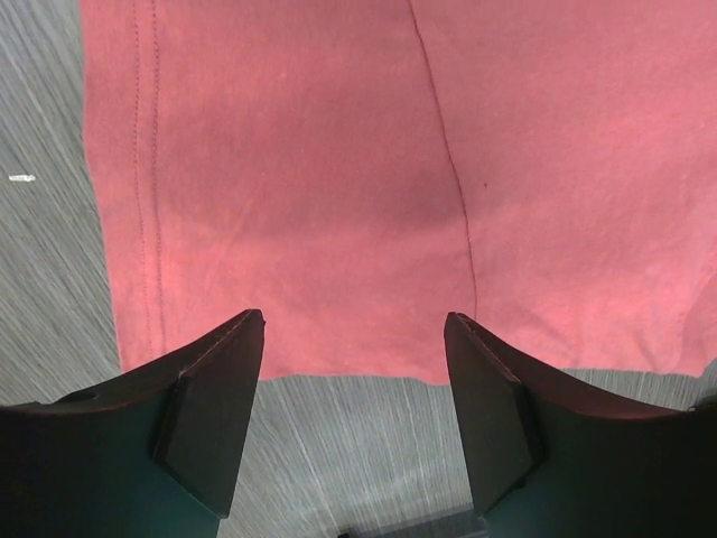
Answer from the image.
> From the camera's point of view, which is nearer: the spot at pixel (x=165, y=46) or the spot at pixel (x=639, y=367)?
The spot at pixel (x=165, y=46)
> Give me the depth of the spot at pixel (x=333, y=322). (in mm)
Around 220 millimetres
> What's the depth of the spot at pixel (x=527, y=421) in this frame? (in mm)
Around 77 millimetres
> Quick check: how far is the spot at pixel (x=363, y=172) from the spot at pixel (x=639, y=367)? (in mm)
Around 224 millimetres
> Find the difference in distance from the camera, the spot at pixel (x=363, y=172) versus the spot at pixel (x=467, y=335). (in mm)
Around 61 millimetres
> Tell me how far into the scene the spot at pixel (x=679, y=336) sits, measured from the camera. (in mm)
Around 268 millimetres
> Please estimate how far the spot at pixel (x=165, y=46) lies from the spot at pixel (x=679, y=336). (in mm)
Around 312 millimetres
